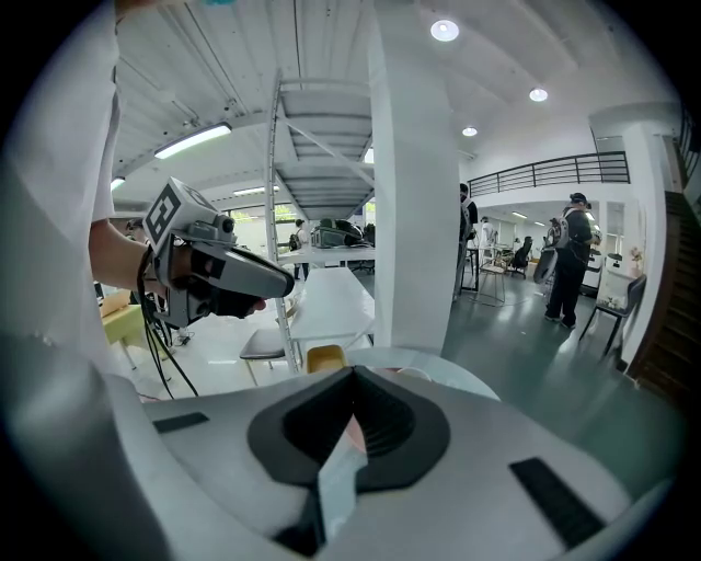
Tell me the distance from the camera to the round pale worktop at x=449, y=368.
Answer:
439 mm.
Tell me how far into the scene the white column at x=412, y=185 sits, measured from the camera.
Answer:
450 mm.
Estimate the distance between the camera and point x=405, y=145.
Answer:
414 mm.
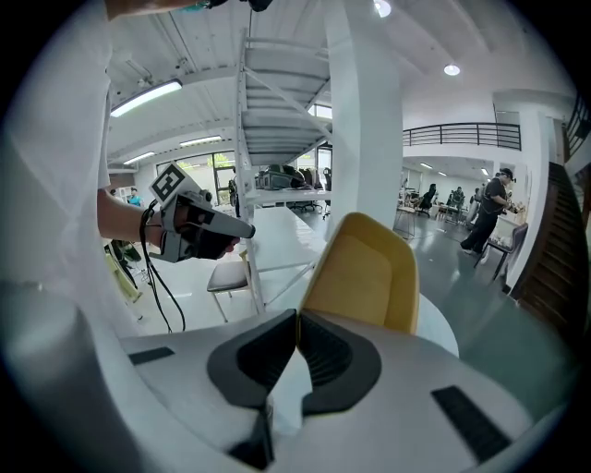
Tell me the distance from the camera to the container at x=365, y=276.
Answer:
162 mm.
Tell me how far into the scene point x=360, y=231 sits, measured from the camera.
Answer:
169 mm.
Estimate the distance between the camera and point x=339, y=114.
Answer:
484 mm.
